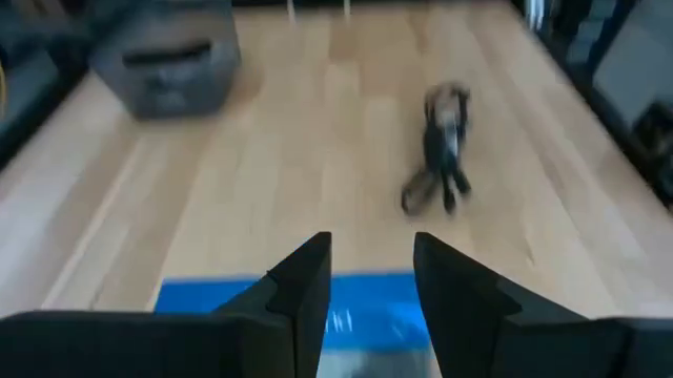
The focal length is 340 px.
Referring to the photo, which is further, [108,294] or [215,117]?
[215,117]

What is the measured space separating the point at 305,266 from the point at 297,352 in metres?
0.020

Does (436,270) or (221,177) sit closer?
(436,270)

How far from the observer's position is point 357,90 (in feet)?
1.576

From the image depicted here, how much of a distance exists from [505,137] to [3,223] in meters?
0.562

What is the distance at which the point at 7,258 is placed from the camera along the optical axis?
32.8 cm

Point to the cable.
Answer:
[442, 148]

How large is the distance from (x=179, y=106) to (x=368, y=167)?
26.5 cm

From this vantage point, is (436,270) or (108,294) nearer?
(436,270)

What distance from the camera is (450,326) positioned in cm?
7.7

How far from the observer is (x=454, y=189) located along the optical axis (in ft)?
1.145

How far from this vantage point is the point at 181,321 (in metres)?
0.036

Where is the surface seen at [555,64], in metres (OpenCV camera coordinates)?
(0.320, -0.190, 0.499)

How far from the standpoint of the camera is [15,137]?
440 millimetres

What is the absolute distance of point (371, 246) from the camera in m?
0.313

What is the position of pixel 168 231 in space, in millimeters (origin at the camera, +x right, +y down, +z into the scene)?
(-170, 39, 338)

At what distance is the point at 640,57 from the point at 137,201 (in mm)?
734

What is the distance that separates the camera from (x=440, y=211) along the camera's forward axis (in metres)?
0.334
